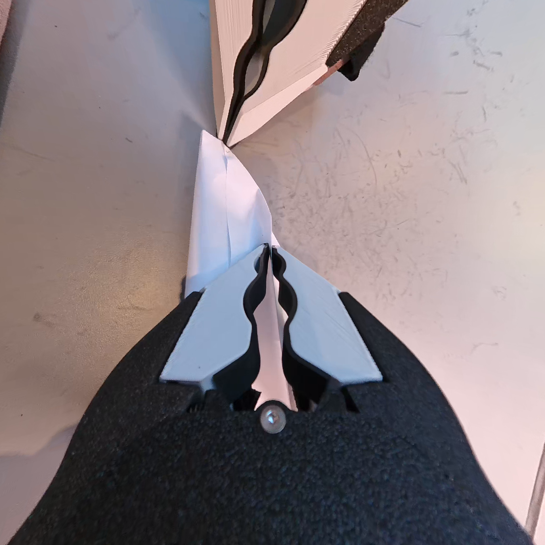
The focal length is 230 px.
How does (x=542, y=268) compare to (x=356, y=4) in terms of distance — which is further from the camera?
(x=542, y=268)

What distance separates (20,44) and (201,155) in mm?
91

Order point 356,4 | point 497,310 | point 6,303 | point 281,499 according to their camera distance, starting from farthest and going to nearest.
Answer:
point 497,310 → point 6,303 → point 356,4 → point 281,499

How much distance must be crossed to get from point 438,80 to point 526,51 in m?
0.115

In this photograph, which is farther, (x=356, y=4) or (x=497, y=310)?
(x=497, y=310)

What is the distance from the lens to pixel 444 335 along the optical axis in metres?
0.220

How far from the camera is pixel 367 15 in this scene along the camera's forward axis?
0.092m

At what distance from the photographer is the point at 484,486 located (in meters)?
0.045

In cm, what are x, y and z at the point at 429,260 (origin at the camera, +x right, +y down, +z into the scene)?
(14.0, -1.1, 20.4)

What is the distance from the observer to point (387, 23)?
6.57 inches

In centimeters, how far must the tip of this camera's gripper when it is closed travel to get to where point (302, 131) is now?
8.4

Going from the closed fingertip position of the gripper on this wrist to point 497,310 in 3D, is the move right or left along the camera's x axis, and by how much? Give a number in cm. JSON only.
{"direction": "right", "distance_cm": 23.7}

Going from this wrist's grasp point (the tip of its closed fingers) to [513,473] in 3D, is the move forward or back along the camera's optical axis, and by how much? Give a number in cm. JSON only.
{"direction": "forward", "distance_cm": 13.1}

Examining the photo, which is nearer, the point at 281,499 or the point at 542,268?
the point at 281,499

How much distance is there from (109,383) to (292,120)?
0.559ft

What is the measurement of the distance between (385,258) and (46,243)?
223 mm

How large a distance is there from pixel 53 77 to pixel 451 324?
33.5 centimetres

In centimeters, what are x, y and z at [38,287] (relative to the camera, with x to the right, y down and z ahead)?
(-12.3, 0.8, 12.0)

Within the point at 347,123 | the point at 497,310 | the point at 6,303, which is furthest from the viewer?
the point at 497,310

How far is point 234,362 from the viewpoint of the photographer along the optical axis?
0.223 ft

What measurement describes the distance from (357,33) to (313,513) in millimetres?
155

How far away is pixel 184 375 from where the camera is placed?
0.213 feet

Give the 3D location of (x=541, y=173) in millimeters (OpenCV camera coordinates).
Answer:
(281, -104, 239)

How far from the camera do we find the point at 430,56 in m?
0.182

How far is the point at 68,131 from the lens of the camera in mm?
117

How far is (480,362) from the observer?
242 millimetres

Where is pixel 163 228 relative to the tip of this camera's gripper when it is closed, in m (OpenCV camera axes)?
(-0.065, -0.012, -0.017)
